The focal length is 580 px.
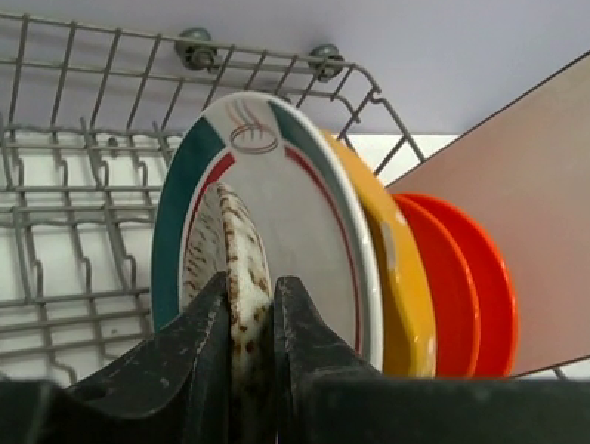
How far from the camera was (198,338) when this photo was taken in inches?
3.84

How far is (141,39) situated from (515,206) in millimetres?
276

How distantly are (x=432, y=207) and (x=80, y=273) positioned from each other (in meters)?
0.22

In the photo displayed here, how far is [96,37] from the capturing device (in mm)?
391

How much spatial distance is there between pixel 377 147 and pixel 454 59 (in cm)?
11.6

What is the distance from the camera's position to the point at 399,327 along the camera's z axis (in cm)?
21.0

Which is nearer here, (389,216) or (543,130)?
(389,216)

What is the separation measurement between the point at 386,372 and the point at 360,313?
0.079ft

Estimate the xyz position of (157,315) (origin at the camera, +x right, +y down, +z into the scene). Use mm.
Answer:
(-84, 57, 350)

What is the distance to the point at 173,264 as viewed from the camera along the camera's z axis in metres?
0.34

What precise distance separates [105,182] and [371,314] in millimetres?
274

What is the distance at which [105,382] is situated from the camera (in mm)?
78

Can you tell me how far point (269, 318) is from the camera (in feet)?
0.40

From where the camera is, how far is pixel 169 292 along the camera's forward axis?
0.35 metres

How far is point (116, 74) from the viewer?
412 millimetres

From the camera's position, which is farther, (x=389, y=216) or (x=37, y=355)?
(x=37, y=355)

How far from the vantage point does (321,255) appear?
0.800 ft

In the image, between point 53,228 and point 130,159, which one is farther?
point 130,159

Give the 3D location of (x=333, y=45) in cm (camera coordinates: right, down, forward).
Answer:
(3.3, -15.3, 50.5)

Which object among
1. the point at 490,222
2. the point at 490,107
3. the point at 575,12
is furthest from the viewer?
the point at 490,107

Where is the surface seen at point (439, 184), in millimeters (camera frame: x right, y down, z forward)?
(98, -26, 397)

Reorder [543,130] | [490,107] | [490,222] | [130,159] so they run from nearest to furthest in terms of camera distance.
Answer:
[543,130], [490,222], [130,159], [490,107]

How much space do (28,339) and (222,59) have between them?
0.24 meters
